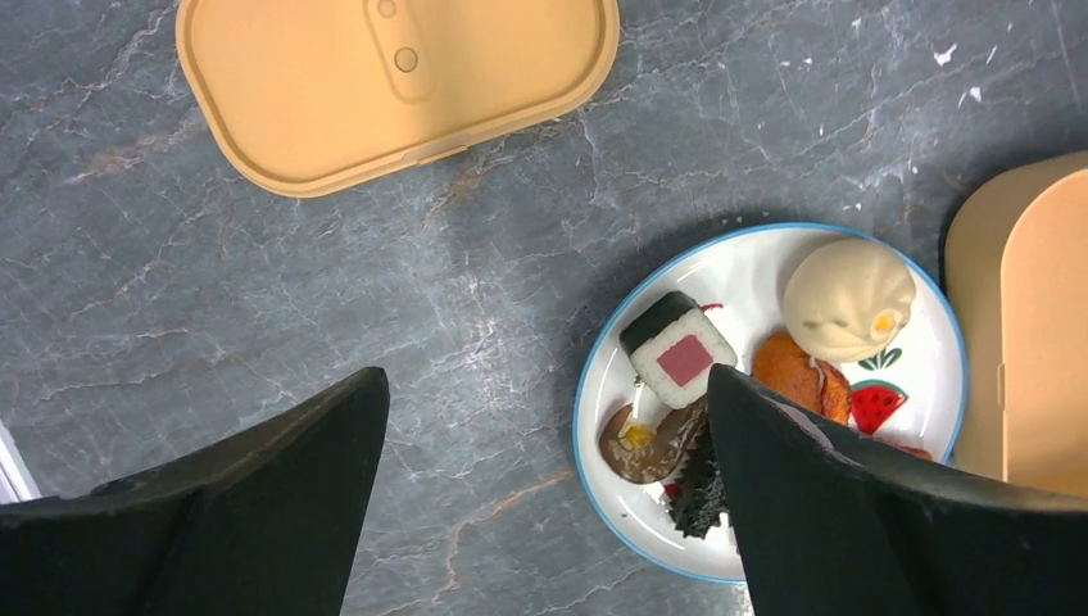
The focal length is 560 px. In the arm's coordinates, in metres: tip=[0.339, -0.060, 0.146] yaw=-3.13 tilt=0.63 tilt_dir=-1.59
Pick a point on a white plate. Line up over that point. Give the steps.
White plate: pixel (734, 270)
Spot straight below the gripper: (540, 280)
Error right in the picture ≈ 0.094 m
Error up in the picture ≈ 0.006 m
Picture right, in the arm's axes = (cos(yaw), sin(yaw)) = (cos(-3.13), sin(-3.13)) = (-1.000, -0.012)
Picture up, in the arm's axes = (-sin(yaw), cos(yaw)) = (0.012, -1.000)
Move = error right × picture right + error up × picture up = 0.094 × (-1.000, -0.012) + 0.006 × (0.012, -1.000) = (-0.094, -0.007) m
Target = tip + move = (0.339, -0.060) + (-0.094, -0.007) = (0.245, -0.067) m
Length of the move = √((-0.094)² + (-0.007)²) = 0.094 m
Lined up before moving (within 0.02 m)? 0.094 ≥ 0.02, so no
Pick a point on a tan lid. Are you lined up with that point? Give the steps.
Tan lid: pixel (349, 89)
Spot straight below the gripper: (540, 280)
Error right in the picture ≈ -0.083 m
Error up in the picture ≈ 0.089 m
Picture right, in the arm's axes = (cos(yaw), sin(yaw)) = (cos(-3.13), sin(-3.13)) = (-1.000, -0.012)
Picture up, in the arm's axes = (-sin(yaw), cos(yaw)) = (0.012, -1.000)
Move = error right × picture right + error up × picture up = -0.083 × (-1.000, -0.012) + 0.089 × (0.012, -1.000) = (0.084, -0.088) m
Target = tip + move = (0.339, -0.060) + (0.084, -0.088) = (0.423, -0.148) m
Length of the move = √(0.084² + (-0.088)²) = 0.122 m
Lined up (within 0.02 m)? 0.122 ≥ 0.02, so no
